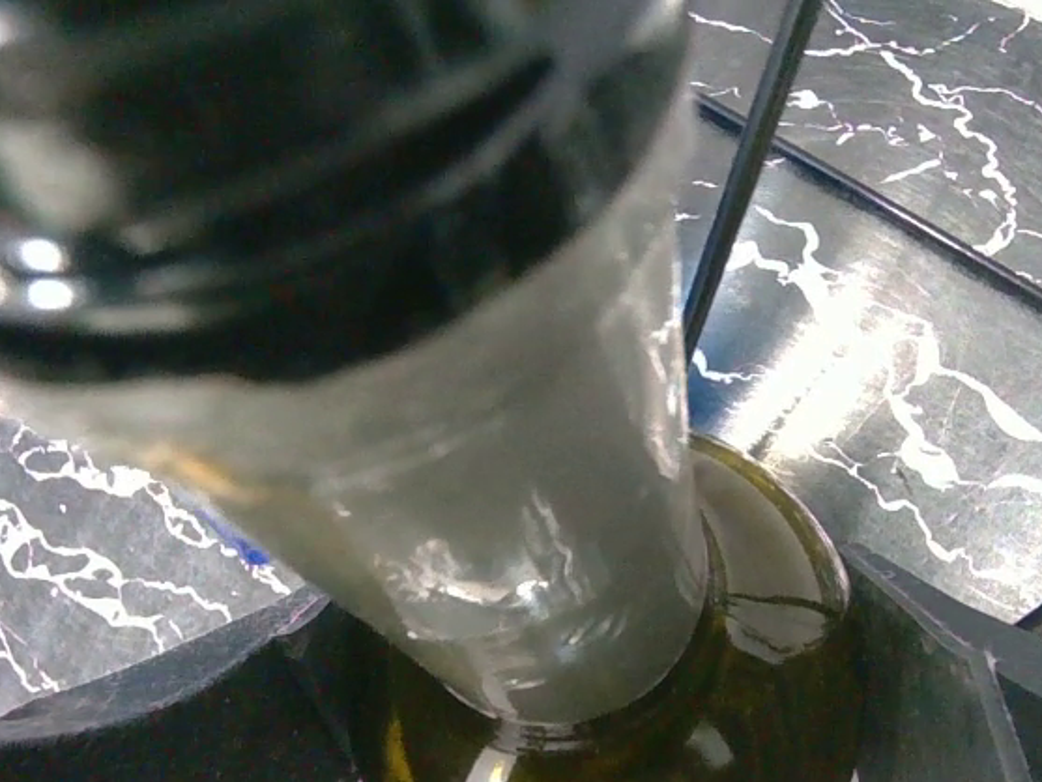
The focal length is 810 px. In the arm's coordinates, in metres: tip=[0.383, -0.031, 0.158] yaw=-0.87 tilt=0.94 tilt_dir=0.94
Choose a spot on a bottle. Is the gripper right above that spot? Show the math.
Bottle: pixel (410, 416)
Where the gripper would land: (728, 515)
Offset right in the picture: about 0.022 m, ignoring height (the point only appears left of the landing spot because of the viewpoint)
Offset up in the picture: about 0.018 m
Picture right, in the arm's axes = (cos(yaw), sin(yaw)) = (cos(-0.87), sin(-0.87)) = (0.645, -0.764)
Picture up, in the arm's axes = (-sin(yaw), cos(yaw)) = (0.764, 0.645)
Move = offset right * picture right + offset up * picture up = 0.022 * (0.645, -0.764) + 0.018 * (0.764, 0.645) = (0.028, -0.005) m
Goal = tip + move = (0.383, -0.031) + (0.028, -0.005) = (0.411, -0.036) m
Length of the move = sqrt(0.028^2 + (-0.005)^2) = 0.028 m
Lined up (within 0.02 m)? 0.028 >= 0.02, so no
